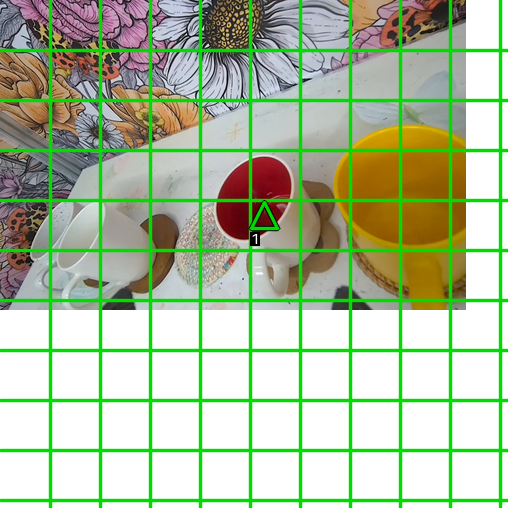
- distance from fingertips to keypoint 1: 207 millimetres
